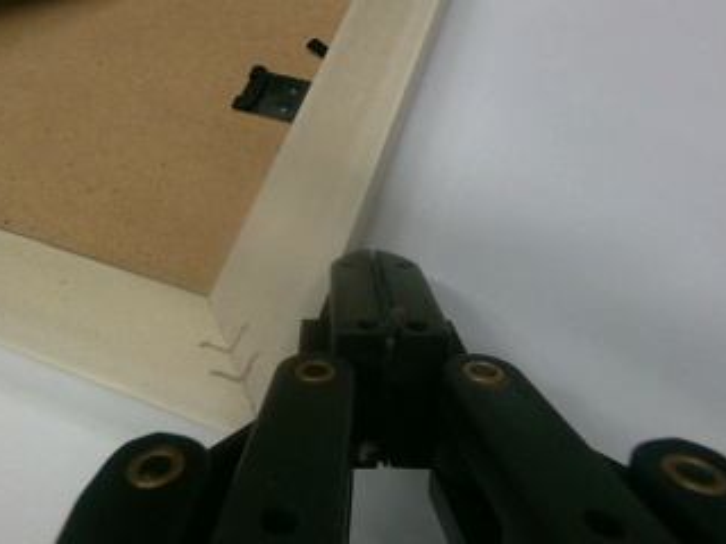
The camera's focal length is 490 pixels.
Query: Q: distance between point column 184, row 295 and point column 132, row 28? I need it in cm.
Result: Roughly 11.3 centimetres in a straight line.
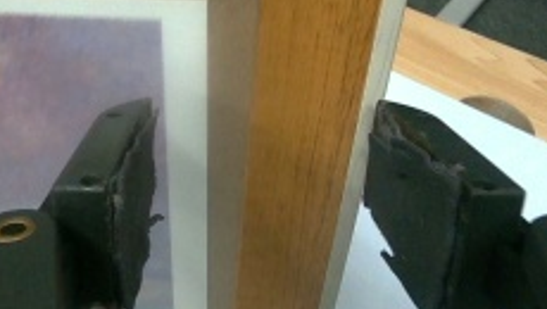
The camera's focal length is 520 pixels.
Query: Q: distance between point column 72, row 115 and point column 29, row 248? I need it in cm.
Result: Roughly 4.4 centimetres in a straight line.
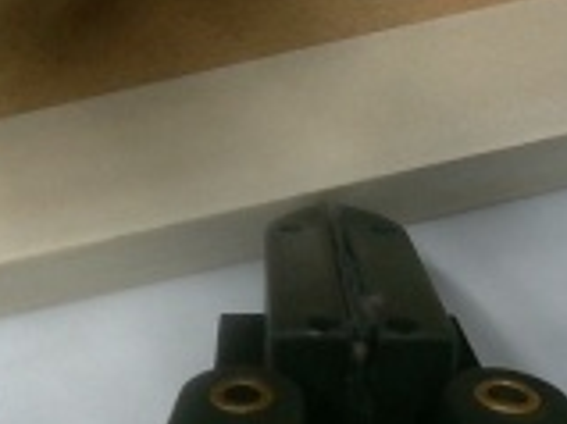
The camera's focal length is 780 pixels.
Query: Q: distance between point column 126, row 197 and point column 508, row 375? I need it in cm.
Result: Roughly 6.4 centimetres in a straight line.
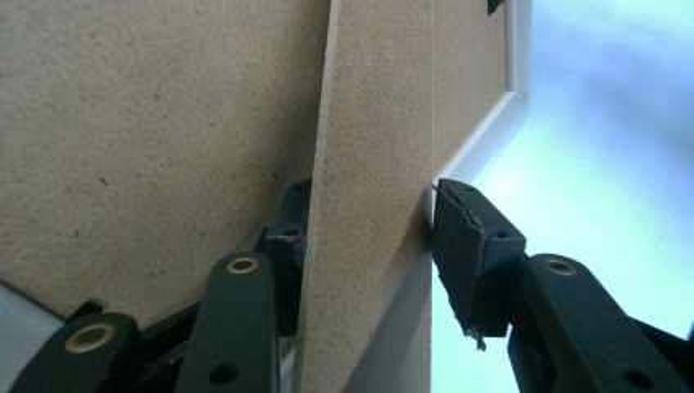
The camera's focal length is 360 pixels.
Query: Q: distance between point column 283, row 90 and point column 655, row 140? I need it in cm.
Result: Roughly 25.3 centimetres in a straight line.
